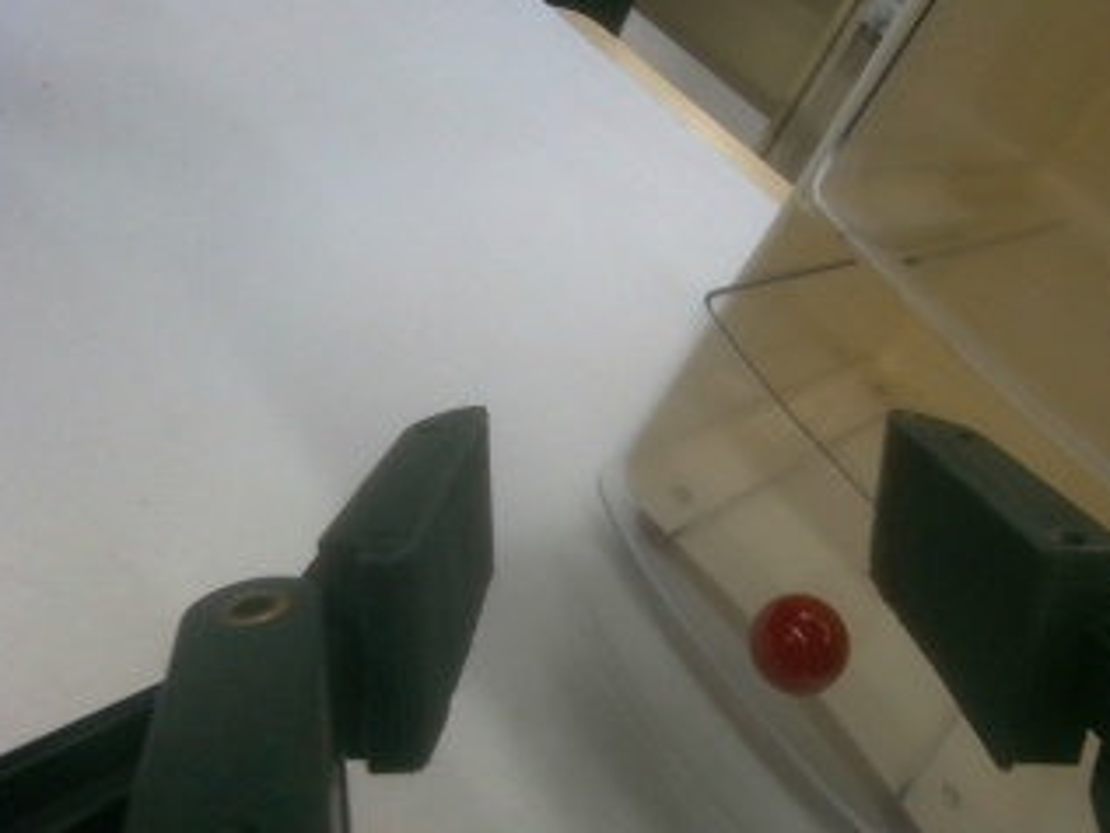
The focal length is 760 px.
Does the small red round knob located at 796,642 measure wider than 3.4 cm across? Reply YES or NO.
NO
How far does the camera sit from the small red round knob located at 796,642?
Approximately 133 mm
